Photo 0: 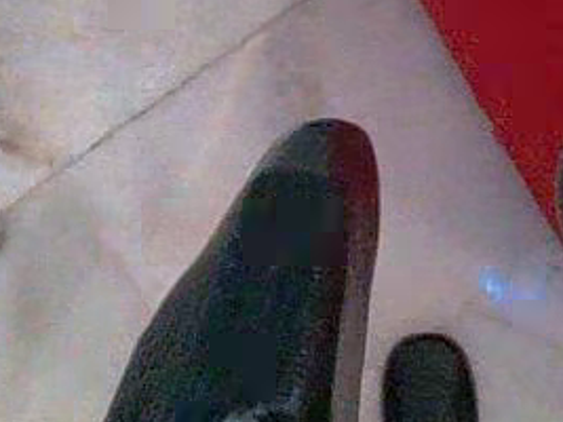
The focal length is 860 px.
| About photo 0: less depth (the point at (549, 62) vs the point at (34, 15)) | point at (549, 62) |
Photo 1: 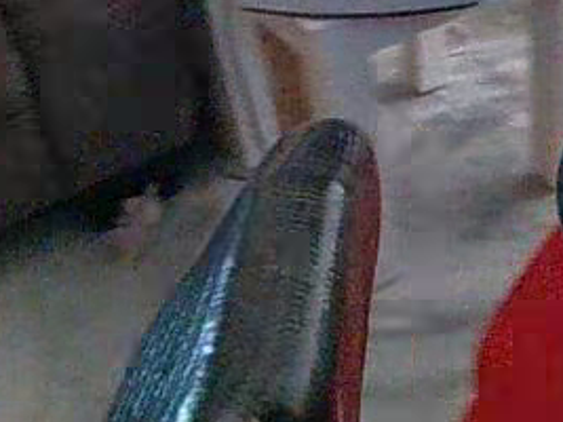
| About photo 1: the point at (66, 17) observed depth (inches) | 34.8 |
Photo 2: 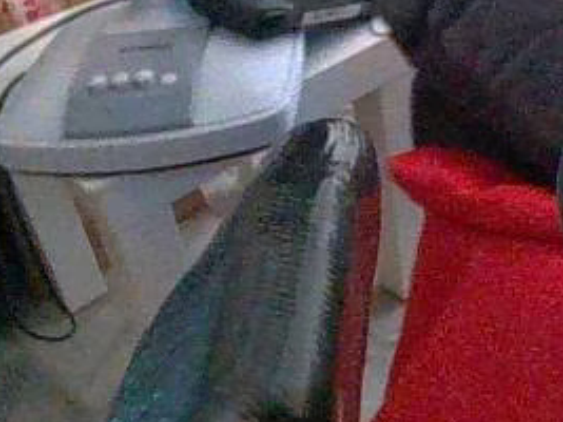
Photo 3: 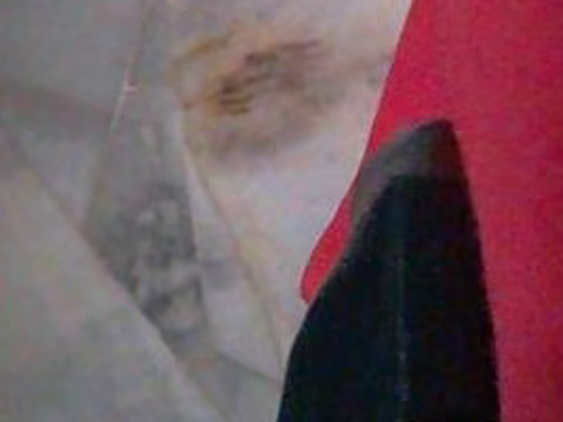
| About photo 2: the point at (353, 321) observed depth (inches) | 3.0 |
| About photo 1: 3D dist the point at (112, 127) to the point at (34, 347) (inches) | 9.4 |
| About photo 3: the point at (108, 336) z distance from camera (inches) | 33.7 |
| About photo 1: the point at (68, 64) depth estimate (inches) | 35.8 |
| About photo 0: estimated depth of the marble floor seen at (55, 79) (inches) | 27.2 |
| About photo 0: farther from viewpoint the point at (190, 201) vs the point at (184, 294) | point at (190, 201) |
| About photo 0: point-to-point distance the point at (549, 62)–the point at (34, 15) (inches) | 17.0 |
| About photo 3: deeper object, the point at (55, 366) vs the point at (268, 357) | point at (55, 366) |
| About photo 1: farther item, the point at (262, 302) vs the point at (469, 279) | point at (469, 279) |
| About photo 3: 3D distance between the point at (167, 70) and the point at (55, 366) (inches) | 12.4 |
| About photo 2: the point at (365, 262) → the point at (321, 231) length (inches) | 0.5 |
